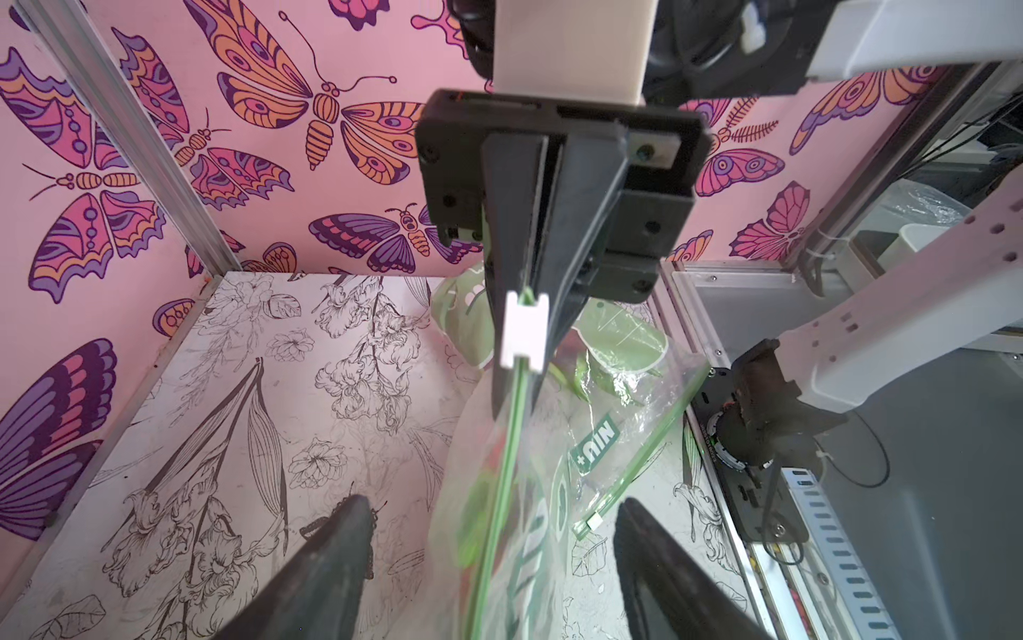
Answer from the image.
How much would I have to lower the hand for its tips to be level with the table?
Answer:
329 millimeters.
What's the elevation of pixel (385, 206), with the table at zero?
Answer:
99 millimeters.
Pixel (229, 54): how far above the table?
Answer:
286 millimeters.
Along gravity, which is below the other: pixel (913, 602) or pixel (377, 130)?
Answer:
Pixel (913, 602).
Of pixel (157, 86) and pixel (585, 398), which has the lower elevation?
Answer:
Pixel (585, 398).
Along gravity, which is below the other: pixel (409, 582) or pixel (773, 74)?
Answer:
Pixel (409, 582).
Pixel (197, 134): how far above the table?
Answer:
197 millimeters.
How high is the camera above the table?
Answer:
434 millimeters.
